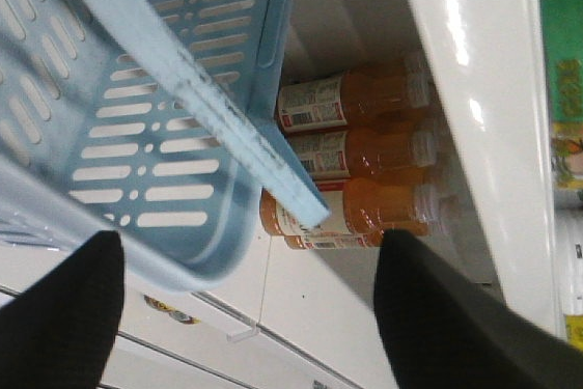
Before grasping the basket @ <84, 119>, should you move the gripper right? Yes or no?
No.
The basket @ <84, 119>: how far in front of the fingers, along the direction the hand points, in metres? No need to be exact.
0.26 metres.
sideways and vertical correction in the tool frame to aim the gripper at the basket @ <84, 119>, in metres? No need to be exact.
0.12 metres left, 0.05 metres down.
